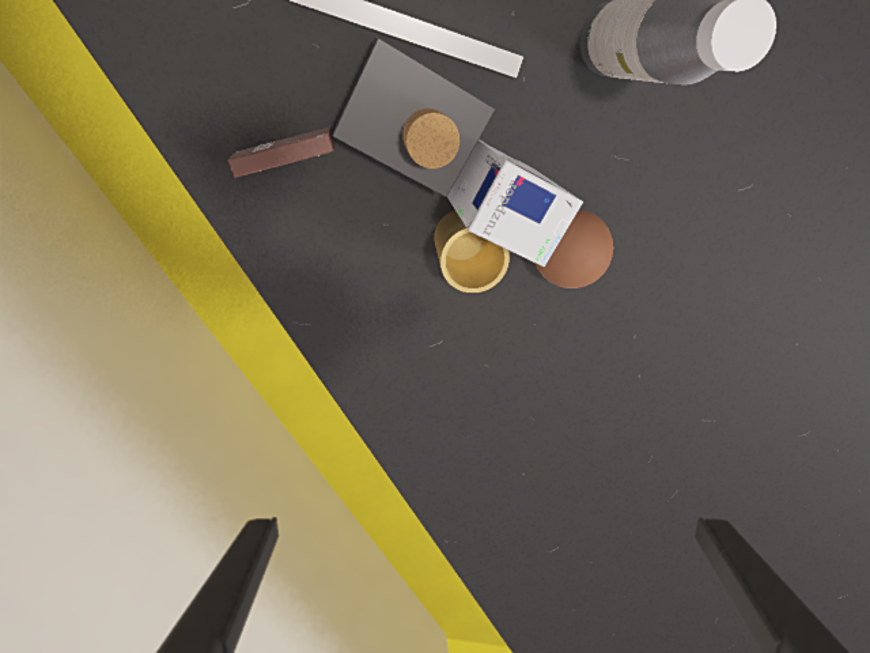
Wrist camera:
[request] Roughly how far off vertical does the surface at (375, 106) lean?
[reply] 90°
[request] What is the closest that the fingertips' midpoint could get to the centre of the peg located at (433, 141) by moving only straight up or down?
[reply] 5.6 cm
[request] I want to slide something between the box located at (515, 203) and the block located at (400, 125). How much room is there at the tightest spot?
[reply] 0.4 cm
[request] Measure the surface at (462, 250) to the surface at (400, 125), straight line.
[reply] 11.3 cm
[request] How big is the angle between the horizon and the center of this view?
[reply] 64°
